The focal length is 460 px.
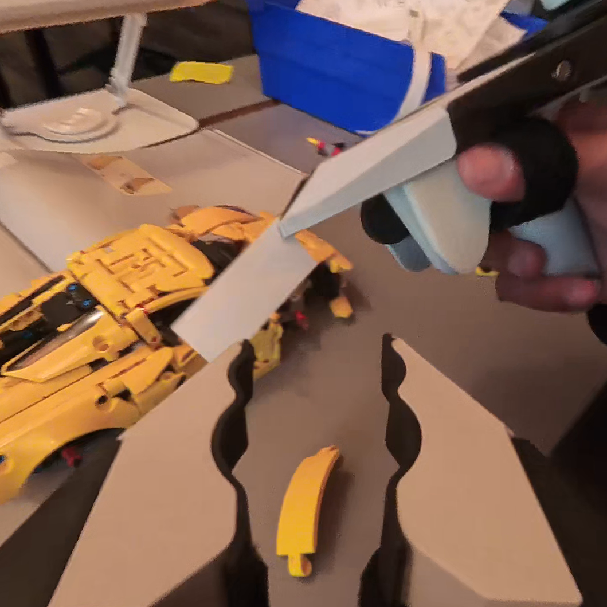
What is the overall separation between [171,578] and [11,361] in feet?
0.669

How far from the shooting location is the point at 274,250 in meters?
0.171

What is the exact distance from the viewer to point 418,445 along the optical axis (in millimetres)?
89

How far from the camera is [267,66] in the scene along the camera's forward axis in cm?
63.6

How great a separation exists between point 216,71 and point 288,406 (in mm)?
602

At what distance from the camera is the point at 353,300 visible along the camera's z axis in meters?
0.356

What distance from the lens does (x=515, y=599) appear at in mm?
56

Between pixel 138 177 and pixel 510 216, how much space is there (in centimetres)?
38.4

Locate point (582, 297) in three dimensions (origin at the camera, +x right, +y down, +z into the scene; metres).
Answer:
(0.123, -0.001, 0.201)

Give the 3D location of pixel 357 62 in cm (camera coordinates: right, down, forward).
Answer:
(5.8, -23.9, 52.9)

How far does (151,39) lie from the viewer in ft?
10.545

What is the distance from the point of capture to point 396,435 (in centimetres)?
10.4

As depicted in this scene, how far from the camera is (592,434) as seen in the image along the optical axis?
24.4cm

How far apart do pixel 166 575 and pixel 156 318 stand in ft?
0.684

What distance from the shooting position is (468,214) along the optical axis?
0.577ft

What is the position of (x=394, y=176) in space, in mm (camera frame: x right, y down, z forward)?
(31, -40, 162)
